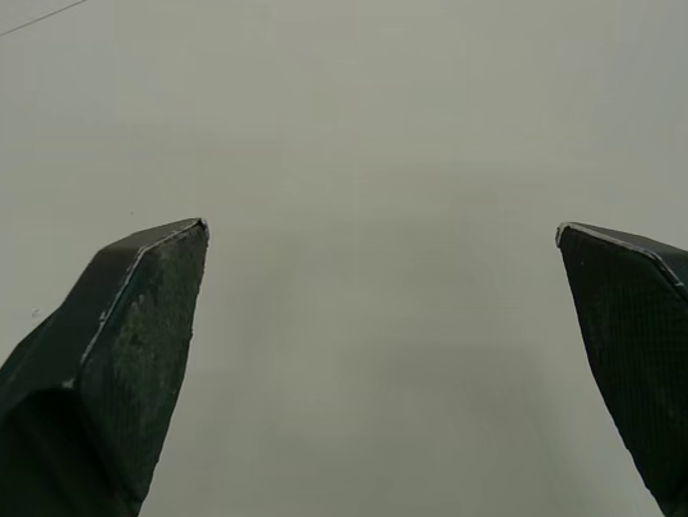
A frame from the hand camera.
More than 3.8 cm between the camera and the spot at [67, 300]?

yes

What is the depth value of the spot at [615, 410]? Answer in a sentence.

Relative to the camera, the spot at [615, 410] sits at a depth of 0.076 m.

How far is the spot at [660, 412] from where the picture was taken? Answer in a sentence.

The spot at [660, 412] lies at roughly 0.066 m from the camera.

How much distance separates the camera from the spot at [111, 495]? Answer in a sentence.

In camera coordinates, the spot at [111, 495] has a depth of 0.065 m.

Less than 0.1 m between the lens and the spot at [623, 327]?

yes

